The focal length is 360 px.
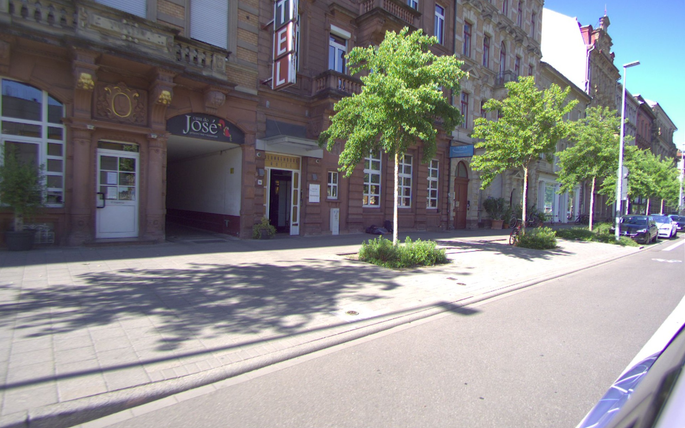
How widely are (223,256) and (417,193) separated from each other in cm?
1181

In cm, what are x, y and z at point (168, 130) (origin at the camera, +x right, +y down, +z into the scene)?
(-498, -230, 1007)

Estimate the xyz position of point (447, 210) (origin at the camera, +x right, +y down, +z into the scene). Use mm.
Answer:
(5767, -173, 19569)

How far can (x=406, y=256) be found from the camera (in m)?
8.67

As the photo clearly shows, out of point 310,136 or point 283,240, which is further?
point 310,136

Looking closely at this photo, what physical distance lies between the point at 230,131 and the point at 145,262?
5.49 m

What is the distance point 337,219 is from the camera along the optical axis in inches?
561

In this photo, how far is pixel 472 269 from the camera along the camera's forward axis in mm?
8463

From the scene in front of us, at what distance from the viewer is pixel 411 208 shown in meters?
18.0

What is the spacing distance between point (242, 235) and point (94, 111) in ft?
17.1

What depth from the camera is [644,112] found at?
170 feet

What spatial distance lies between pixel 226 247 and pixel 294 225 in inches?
164

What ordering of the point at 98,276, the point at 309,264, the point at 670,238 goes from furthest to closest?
the point at 670,238 > the point at 309,264 > the point at 98,276

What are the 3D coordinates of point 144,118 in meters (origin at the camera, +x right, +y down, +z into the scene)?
(-5.42, -2.52, 9.63)

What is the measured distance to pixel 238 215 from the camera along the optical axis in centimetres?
1214

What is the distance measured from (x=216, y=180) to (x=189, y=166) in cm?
321

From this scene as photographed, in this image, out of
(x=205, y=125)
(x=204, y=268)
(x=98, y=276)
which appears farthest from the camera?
(x=205, y=125)

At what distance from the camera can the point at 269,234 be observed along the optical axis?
12.6 metres

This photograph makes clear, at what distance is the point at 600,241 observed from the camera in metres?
17.3

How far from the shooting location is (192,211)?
15749 mm

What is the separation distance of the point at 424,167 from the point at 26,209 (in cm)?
1529

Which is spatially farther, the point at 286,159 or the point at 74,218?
the point at 286,159

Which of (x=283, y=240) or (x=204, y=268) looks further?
(x=283, y=240)
